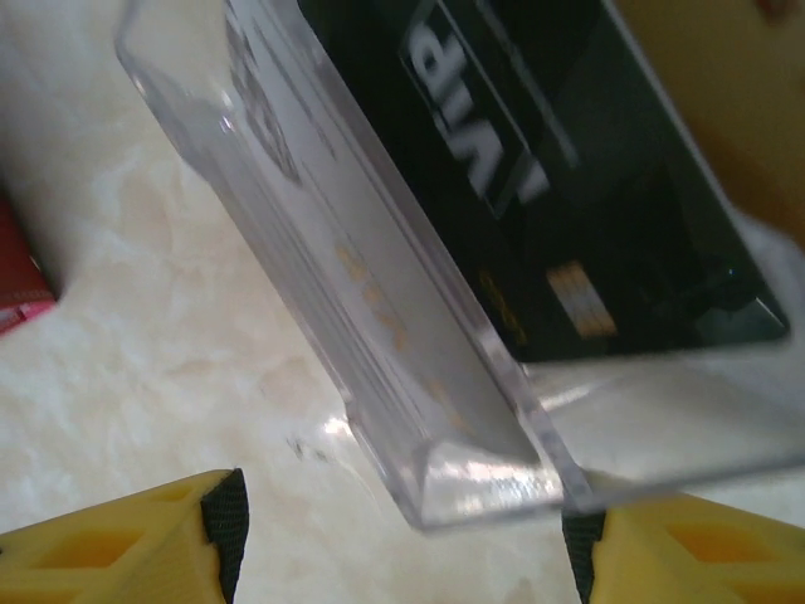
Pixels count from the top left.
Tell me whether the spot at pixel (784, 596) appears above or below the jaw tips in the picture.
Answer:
below
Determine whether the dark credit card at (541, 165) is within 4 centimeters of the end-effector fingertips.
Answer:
no
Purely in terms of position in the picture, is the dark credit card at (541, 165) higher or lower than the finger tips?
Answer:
higher
